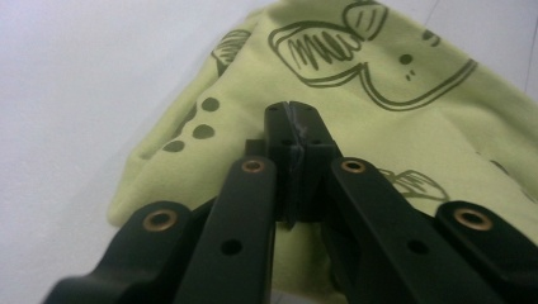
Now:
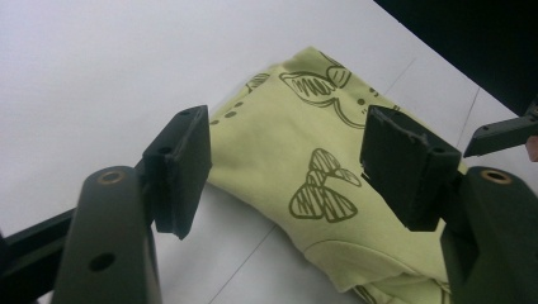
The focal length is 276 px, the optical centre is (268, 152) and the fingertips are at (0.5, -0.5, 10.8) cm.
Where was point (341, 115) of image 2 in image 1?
[373, 93]
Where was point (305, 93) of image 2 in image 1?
[311, 63]
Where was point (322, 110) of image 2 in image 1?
[341, 92]
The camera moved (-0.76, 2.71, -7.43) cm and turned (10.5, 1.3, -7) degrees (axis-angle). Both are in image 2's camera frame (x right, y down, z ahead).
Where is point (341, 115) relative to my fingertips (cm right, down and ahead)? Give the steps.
In image 1: (373, 93)
Lens distortion: small
Corrected for the turn = (373, 93) rotated by (-10.5, -1.3, 7) degrees = (367, 157)
Shift in y = 157 - 115 = 42 px
Pixels from centre = 157 - 152 = 5 px
Depth = (focal length × move down - pixels from centre × move ahead) / shift = (276 × 2.71 - 5 × (-7.43)) / 42 = (747.96 - (-37.15)) / 42 = 785.11 / 42 = 18.7 cm
Right of the camera = (x - centre x) × depth / focal length = (341 - 268) × 18.7 / 276 = 4.9 cm
Down from the camera = (y - centre y) × depth / focal length = (115 - 152) × 18.7 / 276 = -2.5 cm
From the fingertips = (right, down, depth) - fingertips = (4.9, -2.5, 18.7) - (0.5, -0.5, 10.8) = (4.4, -2.0, 7.9) cm
Between the fingers? no
